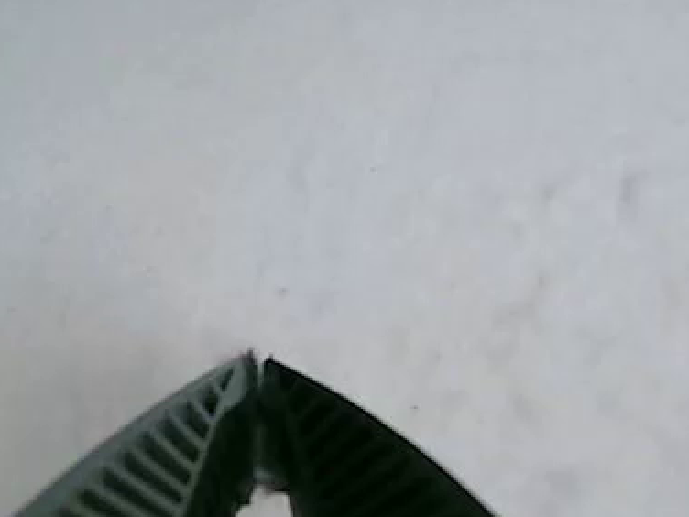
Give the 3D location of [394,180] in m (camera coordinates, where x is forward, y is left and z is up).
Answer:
(0.215, -0.013, 0.020)

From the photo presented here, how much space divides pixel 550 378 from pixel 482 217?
0.042m

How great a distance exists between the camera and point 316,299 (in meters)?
0.203

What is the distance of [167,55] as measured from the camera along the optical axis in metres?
0.241

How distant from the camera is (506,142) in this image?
0.216m

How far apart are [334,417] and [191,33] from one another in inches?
6.28

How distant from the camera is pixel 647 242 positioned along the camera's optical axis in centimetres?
20.0

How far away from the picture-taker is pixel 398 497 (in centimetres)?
10.3

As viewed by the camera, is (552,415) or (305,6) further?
(305,6)

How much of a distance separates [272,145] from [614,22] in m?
0.098

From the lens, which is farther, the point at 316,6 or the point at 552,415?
the point at 316,6

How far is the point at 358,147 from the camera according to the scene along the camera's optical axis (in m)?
0.220

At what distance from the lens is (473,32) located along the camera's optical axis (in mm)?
232

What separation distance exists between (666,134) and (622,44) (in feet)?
0.096

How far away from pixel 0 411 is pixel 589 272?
144 mm

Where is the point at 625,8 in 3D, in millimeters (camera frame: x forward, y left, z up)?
(229, -76, 68)

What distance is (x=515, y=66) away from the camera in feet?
0.738

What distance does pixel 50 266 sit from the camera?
216mm

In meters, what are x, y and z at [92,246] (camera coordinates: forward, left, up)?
(0.217, 0.067, 0.003)

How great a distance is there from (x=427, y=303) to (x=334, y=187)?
0.040 metres
